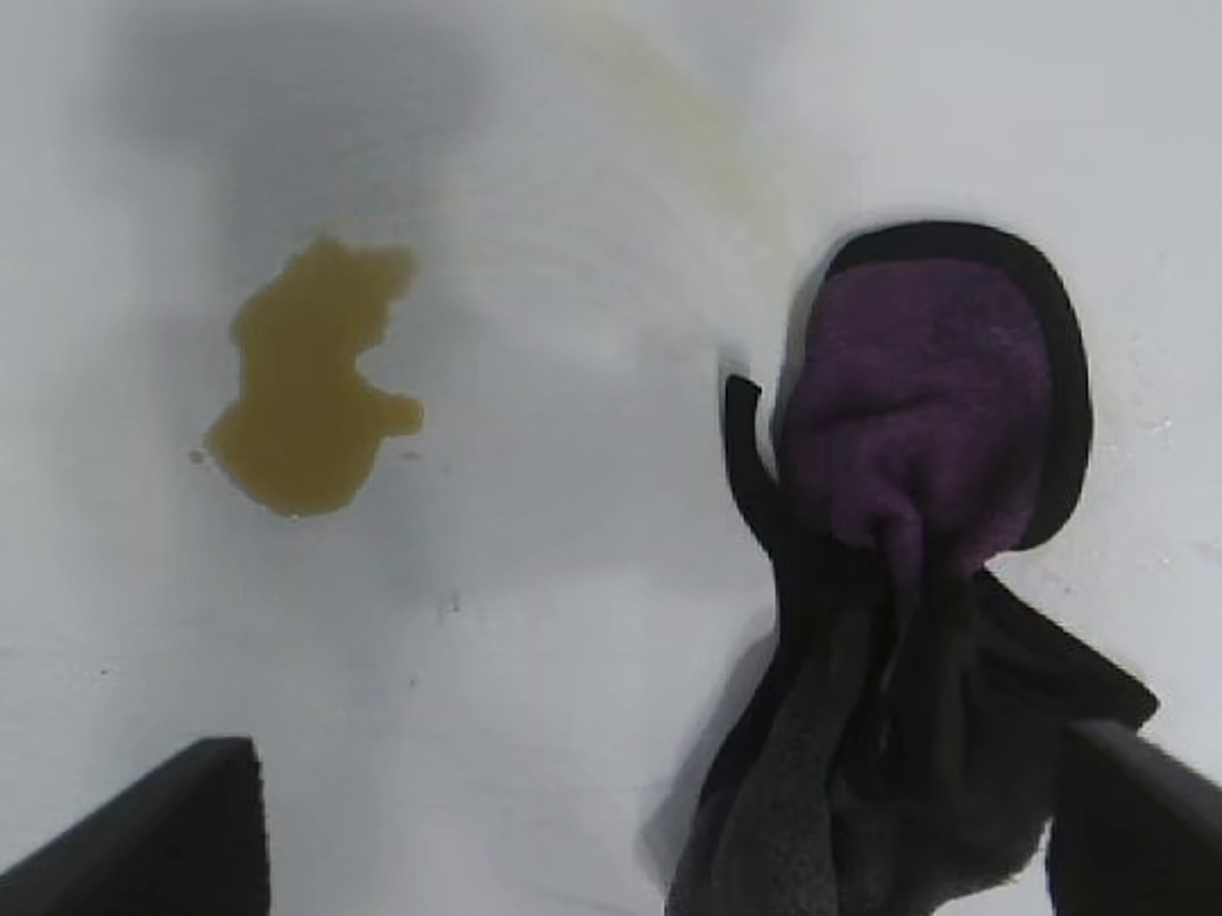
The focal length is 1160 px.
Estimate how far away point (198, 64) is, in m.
0.298
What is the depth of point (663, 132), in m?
0.272
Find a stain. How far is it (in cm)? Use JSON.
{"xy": [316, 375], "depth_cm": 29.3}
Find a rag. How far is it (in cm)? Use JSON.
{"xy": [901, 683], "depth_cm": 24.6}
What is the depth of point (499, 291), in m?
0.281
